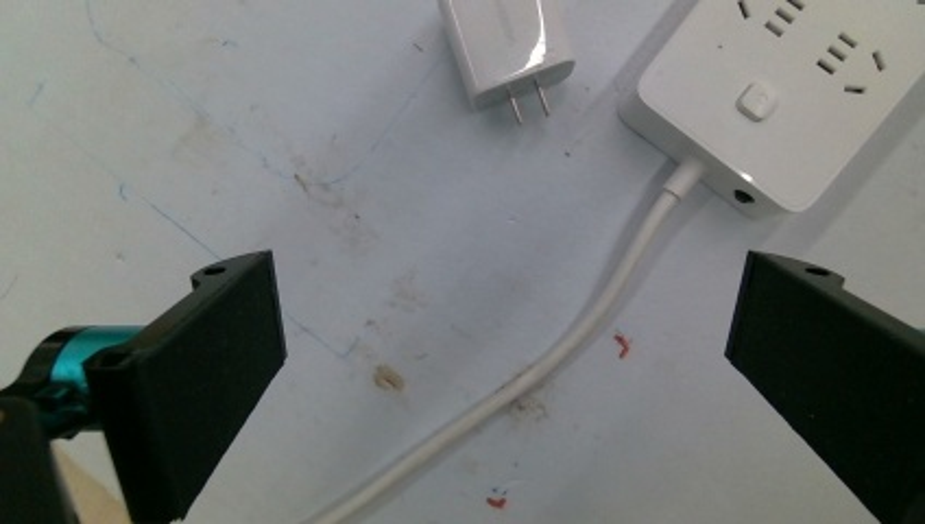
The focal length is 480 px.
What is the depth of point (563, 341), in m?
0.221
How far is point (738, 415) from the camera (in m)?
0.219
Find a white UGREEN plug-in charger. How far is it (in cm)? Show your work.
Pixel: (509, 40)
Edges: (461, 67), (566, 37)
Size in pixels = √((566 - 461)² + (67 - 37)²) = 109 px
Physical size ≈ 4.5 cm
Depth = focal length · physical size / size in pixels = 480 · 4.5 / 109 = 19.8 cm
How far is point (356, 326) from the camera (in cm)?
23.1
